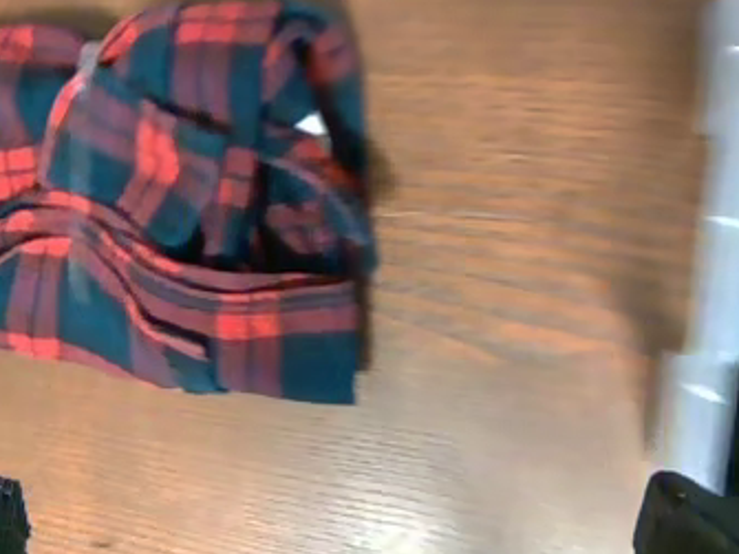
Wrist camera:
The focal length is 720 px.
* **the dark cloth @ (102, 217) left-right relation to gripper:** left
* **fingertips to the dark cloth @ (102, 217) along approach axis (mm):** 258
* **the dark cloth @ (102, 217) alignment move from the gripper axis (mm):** left 106, down 66
